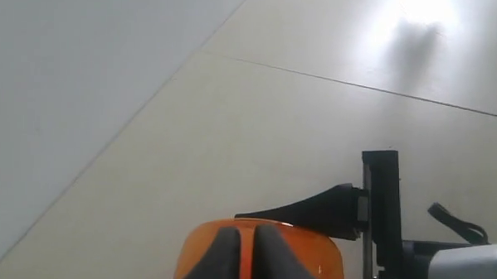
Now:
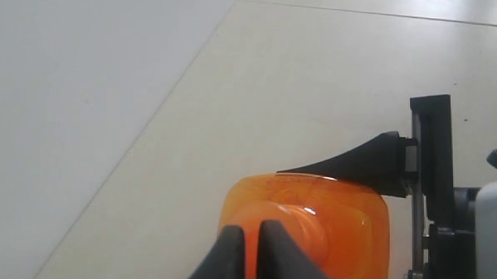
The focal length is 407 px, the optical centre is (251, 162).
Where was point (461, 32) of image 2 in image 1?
[397, 103]
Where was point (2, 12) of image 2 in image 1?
out of view
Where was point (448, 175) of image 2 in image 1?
[396, 226]
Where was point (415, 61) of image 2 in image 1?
[357, 124]
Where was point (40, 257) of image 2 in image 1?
out of view
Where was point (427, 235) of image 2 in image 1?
out of view
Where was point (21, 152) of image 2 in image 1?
out of view
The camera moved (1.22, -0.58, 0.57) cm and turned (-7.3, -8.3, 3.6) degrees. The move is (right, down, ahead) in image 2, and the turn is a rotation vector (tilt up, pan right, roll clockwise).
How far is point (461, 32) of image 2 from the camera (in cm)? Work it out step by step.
In image 1: (397, 103)
Lens distortion: small
Without the rotation = (397, 103) rotated by (7.3, 8.3, -3.6) degrees = (467, 31)
Parallax in x = 467 − 461 = 6 px, too small to triangulate
Estimated depth ≈ 54.9 cm
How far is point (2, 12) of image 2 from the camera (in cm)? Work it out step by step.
In image 1: out of view, so can't triangulate
Estimated depth ≈ 32.5 cm
